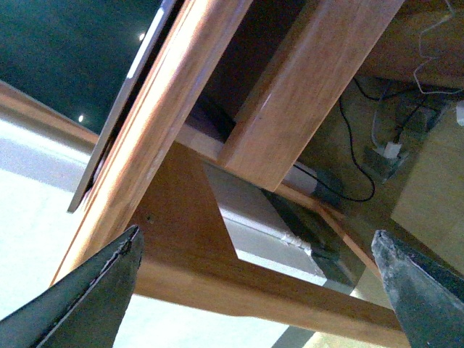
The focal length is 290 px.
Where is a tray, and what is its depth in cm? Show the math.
Position in the image: (312, 87)
Edge pixels: (273, 57), (336, 100)
Apparent size = √((336 - 273)² + (100 - 57)²) = 76 px
Actual size ≈ 4.8 cm
Distance from the camera = focal length · actual size / apparent size = 290 · 4.8 / 76 = 18.3 cm
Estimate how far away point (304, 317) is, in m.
0.314
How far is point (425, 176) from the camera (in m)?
0.744
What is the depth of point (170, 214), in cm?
30.4
